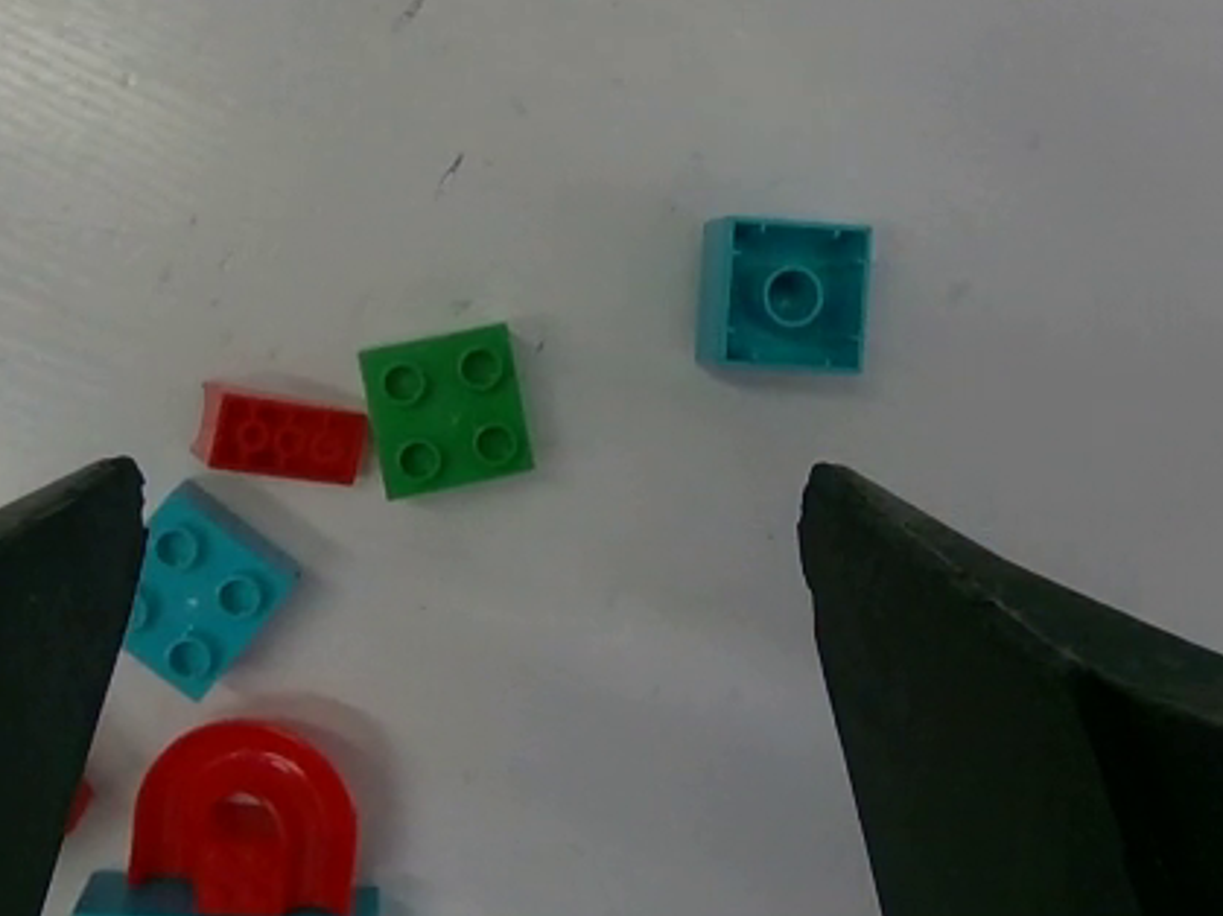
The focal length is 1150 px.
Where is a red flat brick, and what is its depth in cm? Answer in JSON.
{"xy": [281, 436], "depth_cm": 23.9}
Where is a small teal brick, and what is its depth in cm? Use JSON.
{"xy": [208, 584], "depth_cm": 23.3}
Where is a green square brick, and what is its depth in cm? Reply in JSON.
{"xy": [448, 406], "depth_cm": 23.8}
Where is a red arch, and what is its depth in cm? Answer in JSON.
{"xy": [243, 812], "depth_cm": 24.7}
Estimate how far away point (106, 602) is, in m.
0.137
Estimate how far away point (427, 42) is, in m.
0.252
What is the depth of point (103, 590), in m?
0.135
